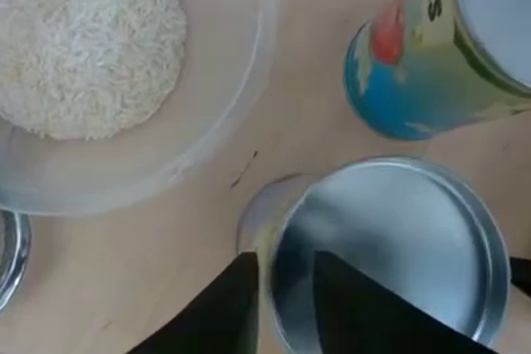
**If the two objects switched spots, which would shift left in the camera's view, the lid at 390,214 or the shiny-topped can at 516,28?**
the shiny-topped can

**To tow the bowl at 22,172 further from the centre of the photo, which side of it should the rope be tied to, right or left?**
left

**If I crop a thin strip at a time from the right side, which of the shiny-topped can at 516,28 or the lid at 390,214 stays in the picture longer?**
the lid

